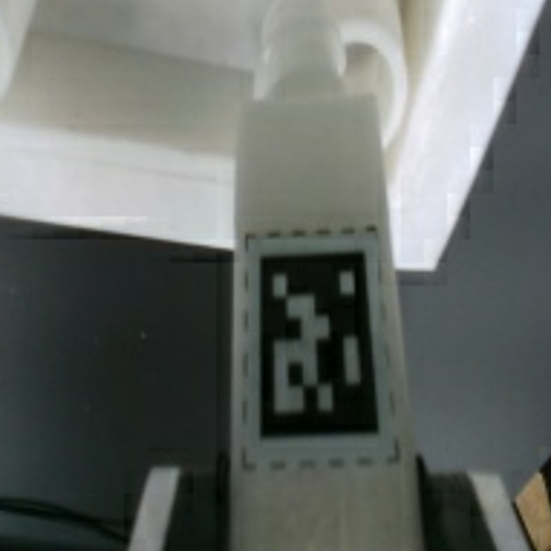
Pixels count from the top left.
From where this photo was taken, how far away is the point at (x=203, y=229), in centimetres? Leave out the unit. 16.9
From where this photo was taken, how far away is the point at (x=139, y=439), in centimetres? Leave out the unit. 31.3
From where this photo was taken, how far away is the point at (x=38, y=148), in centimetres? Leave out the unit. 15.3
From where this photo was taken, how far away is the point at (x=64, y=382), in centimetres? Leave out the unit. 27.9
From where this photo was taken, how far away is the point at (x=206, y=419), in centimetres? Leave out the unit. 30.0
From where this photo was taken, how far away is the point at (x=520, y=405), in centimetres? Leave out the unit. 28.7
